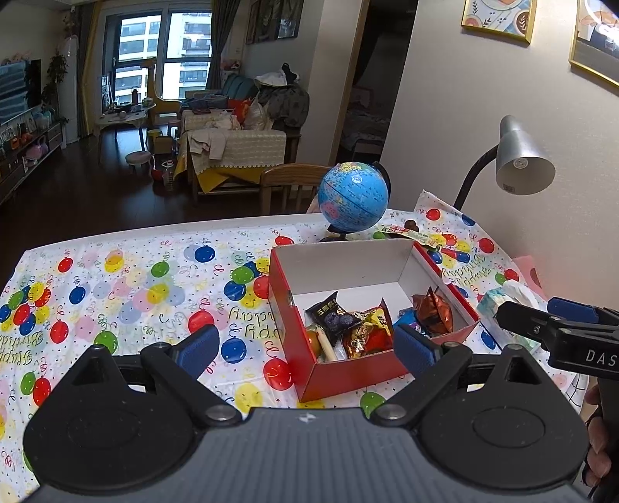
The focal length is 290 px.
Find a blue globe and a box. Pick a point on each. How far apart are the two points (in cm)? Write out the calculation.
Blue globe: pixel (353, 196), depth ~ 50.4 cm
Box: pixel (366, 273), depth ~ 54.7 cm
Difference in the image plane ~ 14.2 cm
Depth difference = 54.7 - 50.4 = 4.3 cm
Distance = sqrt(difference in the image plane**2 + depth difference**2) = sqrt(14.2**2 + 4.3**2) = 14.8 cm
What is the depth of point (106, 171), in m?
2.411
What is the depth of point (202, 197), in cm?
220.1
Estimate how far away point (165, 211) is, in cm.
200.5
